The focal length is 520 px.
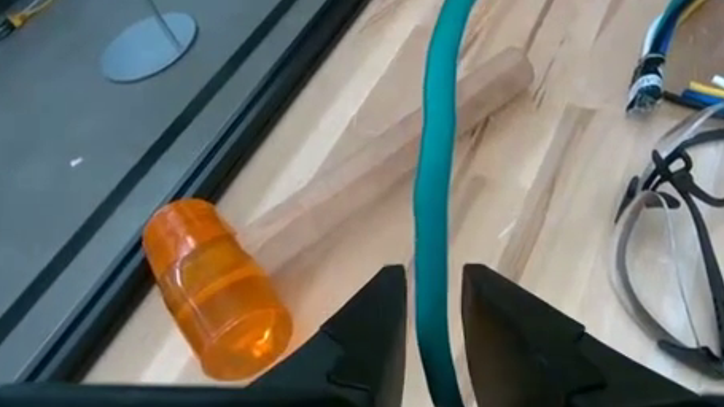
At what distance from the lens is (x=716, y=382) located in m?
0.211

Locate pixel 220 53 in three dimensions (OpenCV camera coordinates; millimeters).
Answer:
(-513, -546, 1878)

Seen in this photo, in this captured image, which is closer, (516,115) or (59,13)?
(516,115)

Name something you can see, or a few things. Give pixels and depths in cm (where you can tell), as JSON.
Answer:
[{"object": "teal-green cord", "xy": [422, 307]}, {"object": "wooden dowel", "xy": [403, 134], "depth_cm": 29.4}]

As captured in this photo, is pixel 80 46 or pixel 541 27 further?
pixel 80 46

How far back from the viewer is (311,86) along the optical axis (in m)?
0.385

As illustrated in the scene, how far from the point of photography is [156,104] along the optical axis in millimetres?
1795

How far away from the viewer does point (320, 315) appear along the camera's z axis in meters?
0.276

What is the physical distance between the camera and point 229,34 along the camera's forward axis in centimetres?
194.2

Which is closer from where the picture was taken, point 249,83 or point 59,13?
point 249,83

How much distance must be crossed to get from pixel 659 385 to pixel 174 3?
2440mm

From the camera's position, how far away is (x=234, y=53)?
6.083 feet

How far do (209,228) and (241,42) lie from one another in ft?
5.747

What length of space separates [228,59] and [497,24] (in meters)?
1.622

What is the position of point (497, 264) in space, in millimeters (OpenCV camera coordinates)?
(71, 32, 268)

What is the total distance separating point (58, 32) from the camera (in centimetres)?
230.8

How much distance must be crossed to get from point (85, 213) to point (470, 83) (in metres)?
1.542

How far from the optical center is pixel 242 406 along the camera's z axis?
0.114ft
